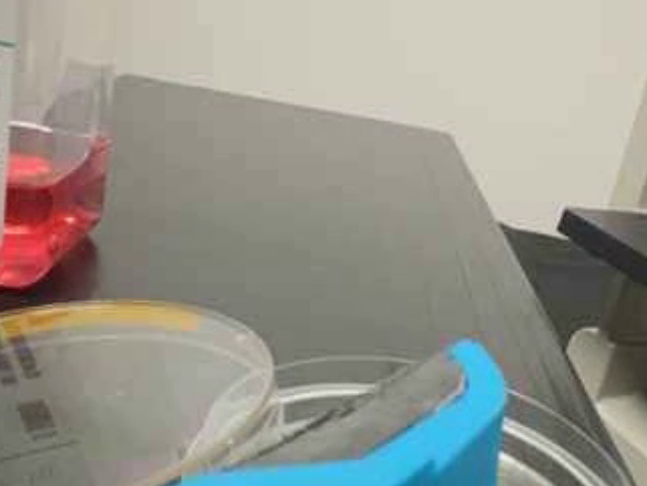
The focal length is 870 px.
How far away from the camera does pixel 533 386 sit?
265mm

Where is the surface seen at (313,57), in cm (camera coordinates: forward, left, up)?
(106.9, 1.1, 22.4)

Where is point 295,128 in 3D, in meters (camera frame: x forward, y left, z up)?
(0.581, 0.018, 0.076)

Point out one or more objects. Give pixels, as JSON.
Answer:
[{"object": "lid", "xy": [23, 414]}]

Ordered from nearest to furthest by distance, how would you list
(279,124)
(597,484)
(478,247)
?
(597,484) → (478,247) → (279,124)

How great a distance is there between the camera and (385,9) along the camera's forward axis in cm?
104.2

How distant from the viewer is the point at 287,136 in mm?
555

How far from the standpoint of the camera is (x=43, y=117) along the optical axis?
10.40 inches

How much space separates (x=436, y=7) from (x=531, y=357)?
2.684 ft

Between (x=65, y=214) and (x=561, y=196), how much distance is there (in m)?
0.911

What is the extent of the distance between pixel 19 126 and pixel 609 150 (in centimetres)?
94.2

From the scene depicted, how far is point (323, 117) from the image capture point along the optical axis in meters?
0.636

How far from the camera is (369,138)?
23.47 inches

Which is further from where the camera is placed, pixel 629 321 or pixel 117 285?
pixel 629 321

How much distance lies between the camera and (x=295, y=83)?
3.548ft

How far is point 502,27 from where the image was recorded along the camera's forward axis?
3.413 feet

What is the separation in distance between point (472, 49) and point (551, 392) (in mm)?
842

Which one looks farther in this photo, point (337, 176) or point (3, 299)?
point (337, 176)
